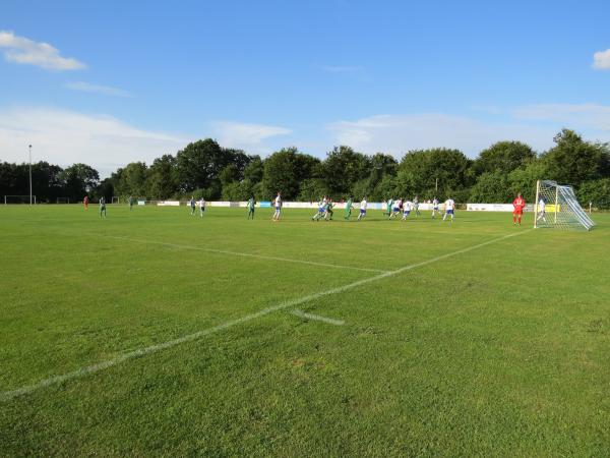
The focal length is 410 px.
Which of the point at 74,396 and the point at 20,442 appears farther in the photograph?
the point at 74,396

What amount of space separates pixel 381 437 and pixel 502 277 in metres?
7.19

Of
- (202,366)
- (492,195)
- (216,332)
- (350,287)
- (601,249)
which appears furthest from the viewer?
(492,195)

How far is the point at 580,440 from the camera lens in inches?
120

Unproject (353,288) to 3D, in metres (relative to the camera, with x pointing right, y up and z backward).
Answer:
(0.92, -1.14, -7.89)

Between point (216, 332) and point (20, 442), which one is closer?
point (20, 442)

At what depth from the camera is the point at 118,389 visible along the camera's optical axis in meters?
3.76

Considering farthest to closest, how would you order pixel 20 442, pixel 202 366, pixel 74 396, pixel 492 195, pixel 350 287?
pixel 492 195 → pixel 350 287 → pixel 202 366 → pixel 74 396 → pixel 20 442

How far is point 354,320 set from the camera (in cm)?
584

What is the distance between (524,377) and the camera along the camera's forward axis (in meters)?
4.07

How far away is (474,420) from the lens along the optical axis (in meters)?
3.29

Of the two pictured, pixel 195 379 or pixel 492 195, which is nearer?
pixel 195 379

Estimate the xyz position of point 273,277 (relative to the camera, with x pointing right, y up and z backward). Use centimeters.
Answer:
(-67, -105, -894)

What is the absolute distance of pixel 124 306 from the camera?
21.2ft

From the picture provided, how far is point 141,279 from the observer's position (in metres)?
8.62

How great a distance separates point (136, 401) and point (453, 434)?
8.56 ft

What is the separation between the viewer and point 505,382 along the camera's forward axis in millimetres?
3949

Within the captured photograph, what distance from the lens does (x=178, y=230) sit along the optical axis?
70.7 feet

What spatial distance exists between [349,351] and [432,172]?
74.2 metres

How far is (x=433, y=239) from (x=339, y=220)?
53.9 ft

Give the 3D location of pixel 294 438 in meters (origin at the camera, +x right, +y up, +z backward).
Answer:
(-0.08, -1.55, -3.07)

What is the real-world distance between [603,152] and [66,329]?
75.4 metres

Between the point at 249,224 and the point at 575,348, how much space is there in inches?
926
